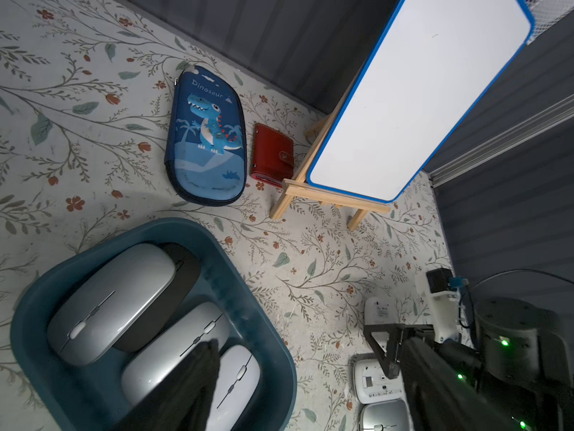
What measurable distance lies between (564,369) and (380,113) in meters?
0.310

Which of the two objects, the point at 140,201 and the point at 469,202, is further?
the point at 469,202

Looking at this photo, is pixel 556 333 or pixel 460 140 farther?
pixel 460 140

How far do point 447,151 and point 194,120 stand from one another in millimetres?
758

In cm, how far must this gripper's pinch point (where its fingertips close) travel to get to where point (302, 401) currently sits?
30.4

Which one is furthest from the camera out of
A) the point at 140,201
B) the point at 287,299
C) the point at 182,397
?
the point at 287,299

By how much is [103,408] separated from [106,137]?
282mm

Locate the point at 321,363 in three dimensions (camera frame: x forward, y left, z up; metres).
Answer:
(0.366, -0.055, -0.211)

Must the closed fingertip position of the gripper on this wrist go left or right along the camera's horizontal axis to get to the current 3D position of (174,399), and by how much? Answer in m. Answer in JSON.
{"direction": "left", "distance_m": 0.040}

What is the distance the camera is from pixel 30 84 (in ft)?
1.015

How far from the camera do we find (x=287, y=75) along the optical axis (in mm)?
546

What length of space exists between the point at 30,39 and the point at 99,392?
1.294 feet

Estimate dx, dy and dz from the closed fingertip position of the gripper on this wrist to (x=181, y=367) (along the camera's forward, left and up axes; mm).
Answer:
(-14, 42, 5)

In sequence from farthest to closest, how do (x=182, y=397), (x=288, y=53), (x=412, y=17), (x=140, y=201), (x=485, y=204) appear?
(x=485, y=204) > (x=288, y=53) > (x=140, y=201) > (x=412, y=17) > (x=182, y=397)

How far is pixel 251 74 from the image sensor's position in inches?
20.07

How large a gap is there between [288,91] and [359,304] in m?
0.475

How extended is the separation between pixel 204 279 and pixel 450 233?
2.558 ft

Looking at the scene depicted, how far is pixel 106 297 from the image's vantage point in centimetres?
23.5

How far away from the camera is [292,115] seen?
0.531 metres

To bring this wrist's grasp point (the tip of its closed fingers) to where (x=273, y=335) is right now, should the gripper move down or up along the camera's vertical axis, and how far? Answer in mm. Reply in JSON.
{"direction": "down", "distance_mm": 78}

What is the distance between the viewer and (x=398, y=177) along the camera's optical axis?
41.4 cm

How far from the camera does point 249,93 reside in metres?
0.487

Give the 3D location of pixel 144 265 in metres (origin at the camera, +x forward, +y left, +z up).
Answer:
(0.256, 0.141, -0.047)

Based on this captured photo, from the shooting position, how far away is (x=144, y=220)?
317 millimetres

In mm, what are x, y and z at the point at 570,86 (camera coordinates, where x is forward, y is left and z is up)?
(527, -689, 293)

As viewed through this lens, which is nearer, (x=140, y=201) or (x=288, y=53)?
(x=140, y=201)

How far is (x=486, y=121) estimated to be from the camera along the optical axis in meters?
0.633
